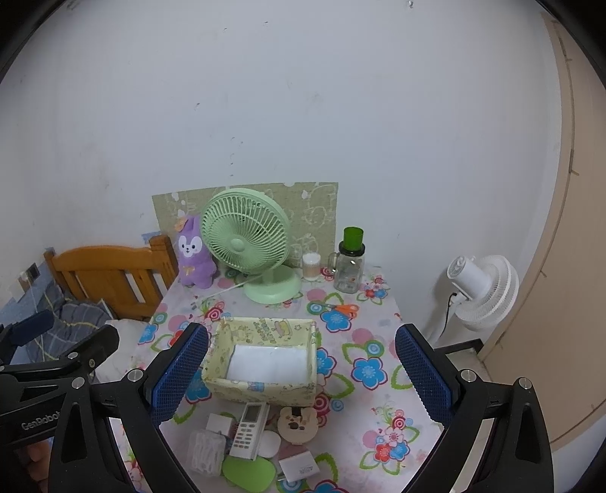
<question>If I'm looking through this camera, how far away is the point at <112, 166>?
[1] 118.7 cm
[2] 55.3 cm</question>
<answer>2</answer>
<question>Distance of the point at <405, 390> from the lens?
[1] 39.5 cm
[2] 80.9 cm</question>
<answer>1</answer>
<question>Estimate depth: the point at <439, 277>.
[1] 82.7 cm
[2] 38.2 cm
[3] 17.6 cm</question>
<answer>1</answer>
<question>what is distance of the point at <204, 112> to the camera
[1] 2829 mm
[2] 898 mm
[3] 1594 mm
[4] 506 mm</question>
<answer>4</answer>
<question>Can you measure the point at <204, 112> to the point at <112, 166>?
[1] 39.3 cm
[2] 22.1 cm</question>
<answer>1</answer>
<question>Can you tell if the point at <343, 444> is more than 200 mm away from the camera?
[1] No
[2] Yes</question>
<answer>2</answer>
